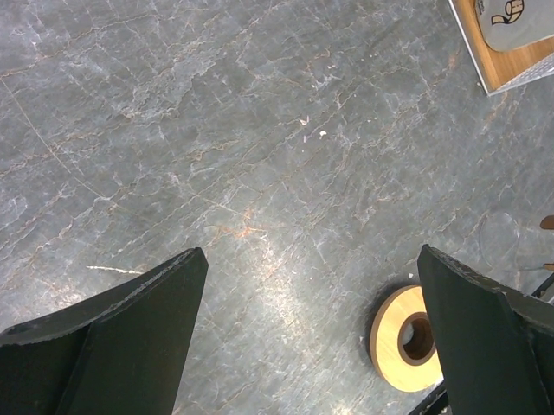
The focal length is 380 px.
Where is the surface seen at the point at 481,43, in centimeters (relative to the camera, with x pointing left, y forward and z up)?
(-28.0, 48.4, 22.6)

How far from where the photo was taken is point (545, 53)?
539 mm

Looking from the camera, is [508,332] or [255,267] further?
[255,267]

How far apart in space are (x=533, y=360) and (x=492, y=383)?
0.068 feet

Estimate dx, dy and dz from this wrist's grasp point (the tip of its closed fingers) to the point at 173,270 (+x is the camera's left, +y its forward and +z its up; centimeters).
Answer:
(4.5, -3.0, 0.0)

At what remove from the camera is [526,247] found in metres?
0.53

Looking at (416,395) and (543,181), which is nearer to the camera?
(416,395)

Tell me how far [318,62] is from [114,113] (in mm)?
212

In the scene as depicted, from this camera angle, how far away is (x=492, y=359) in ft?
0.27

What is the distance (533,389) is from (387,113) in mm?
407

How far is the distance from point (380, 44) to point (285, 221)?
0.24 m

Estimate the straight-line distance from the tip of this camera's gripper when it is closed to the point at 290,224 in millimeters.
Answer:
240

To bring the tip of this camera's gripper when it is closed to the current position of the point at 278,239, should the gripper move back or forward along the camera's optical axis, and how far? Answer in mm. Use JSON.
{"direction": "forward", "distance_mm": 235}

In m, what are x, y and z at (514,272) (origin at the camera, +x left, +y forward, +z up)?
(-0.351, 0.516, -0.097)

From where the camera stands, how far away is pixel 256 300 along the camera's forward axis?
37.3 centimetres

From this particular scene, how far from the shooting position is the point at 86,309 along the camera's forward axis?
90 millimetres

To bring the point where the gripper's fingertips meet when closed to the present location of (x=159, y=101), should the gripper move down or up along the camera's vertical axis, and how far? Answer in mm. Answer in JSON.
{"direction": "up", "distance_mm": 114}

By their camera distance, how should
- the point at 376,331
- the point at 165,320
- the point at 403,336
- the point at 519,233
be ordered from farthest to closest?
the point at 519,233, the point at 403,336, the point at 376,331, the point at 165,320

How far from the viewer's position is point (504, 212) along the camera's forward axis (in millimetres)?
510

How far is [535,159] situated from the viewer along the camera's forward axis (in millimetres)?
540

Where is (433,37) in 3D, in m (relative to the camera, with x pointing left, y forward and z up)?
(-0.203, 0.467, 0.222)

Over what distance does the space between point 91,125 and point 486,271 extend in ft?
1.65

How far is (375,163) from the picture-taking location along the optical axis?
1.408ft

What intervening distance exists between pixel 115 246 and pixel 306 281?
0.18 m

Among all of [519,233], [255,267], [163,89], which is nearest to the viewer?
[163,89]

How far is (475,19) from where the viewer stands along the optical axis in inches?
18.81

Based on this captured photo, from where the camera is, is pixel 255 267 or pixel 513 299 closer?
pixel 513 299
